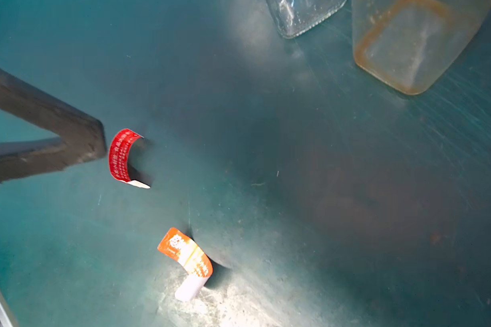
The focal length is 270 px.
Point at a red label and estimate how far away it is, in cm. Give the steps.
Position in the image: (127, 136)
Endpoints: (116, 179), (128, 129)
Size in pixels = sqrt((128 - 116)^2 + (179 - 129)^2) = 51 px
Real size: about 4.5 cm
Distance = focal length * real size / size in pixels = 270 * 4.5 / 51 = 23.8 cm
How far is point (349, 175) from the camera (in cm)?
17.8
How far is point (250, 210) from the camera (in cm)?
20.2
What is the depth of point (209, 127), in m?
0.228
